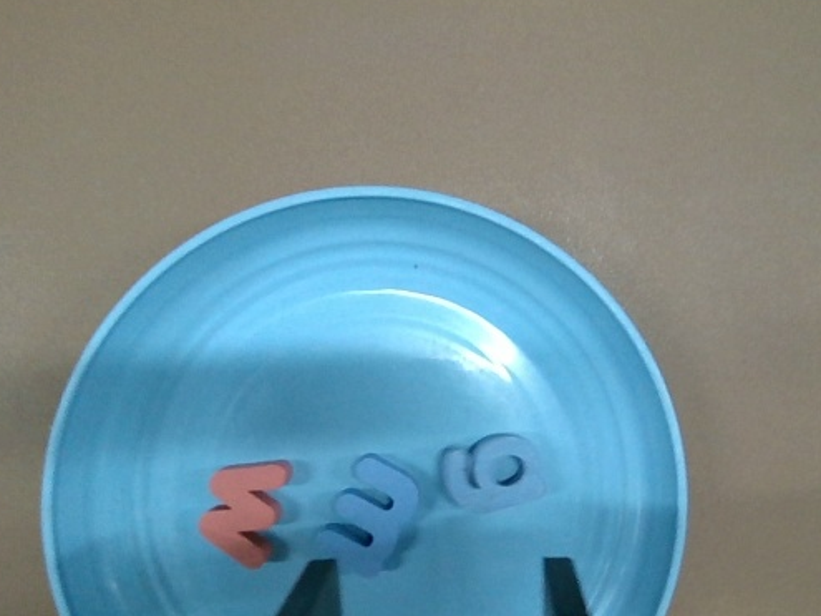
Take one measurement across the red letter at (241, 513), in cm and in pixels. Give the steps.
True size ≈ 3.1 cm
Opposite edges: (230, 556), (254, 464)
Size in pixels = √((254 − 230)² + (556 − 464)²) = 95 px
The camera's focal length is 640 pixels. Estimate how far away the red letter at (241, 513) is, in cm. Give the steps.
Depth = focal length × true size ÷ size in pixels = 640 × 3.1 ÷ 95 = 20.9 cm
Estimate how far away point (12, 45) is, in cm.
20.8
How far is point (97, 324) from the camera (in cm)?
21.2
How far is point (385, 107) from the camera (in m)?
0.219
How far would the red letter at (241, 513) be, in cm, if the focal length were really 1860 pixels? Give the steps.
Depth = focal length × true size ÷ size in pixels = 1860 × 3.1 ÷ 95 = 60.7 cm
